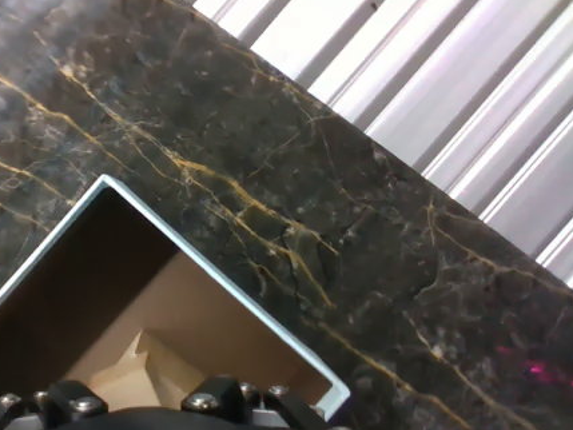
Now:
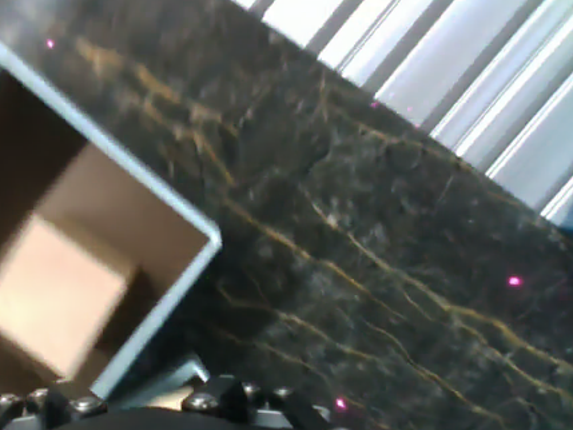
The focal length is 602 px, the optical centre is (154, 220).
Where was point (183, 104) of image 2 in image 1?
[278, 221]
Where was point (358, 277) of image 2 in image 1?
[463, 413]
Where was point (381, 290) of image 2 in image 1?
[486, 428]
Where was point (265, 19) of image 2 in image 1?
[369, 136]
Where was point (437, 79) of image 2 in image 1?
[549, 207]
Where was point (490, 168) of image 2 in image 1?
out of view
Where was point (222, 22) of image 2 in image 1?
[322, 136]
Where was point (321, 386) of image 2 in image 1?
out of view
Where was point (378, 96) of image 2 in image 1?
[488, 222]
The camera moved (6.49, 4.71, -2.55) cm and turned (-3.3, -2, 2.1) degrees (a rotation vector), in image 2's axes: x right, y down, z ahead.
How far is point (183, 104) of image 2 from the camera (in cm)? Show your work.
Same point in image 1: (278, 221)
Lens distortion: small
Without the rotation = (278, 221) rotated by (3.3, 2, -2.1) degrees = (300, 181)
Disparity in x = 300 - 183 = 117 px
Pixels from centre = 300 - 154 = 146 px
Depth = (focal length · move right - pixels from centre · move ahead) / disparity = (602 · 6.49 - 146 · (-2.55)) / 117 = (3906.98 - (-372.3)) / 117 = 4279.28 / 117 = 36.6 cm
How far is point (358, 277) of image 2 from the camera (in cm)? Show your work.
Same point in image 1: (463, 413)
Lens distortion: small
Without the rotation = (463, 413) rotated by (3.3, 2, -2.1) degrees = (491, 367)
Disparity in x = 491 - 358 = 133 px
Pixels from centre = 491 - 154 = 337 px
Depth = (focal length · move right - pixels from centre · move ahead) / disparity = (602 · 6.49 - 337 · (-2.55)) / 133 = (3906.98 - (-859.35)) / 133 = 4766.33 / 133 = 35.8 cm
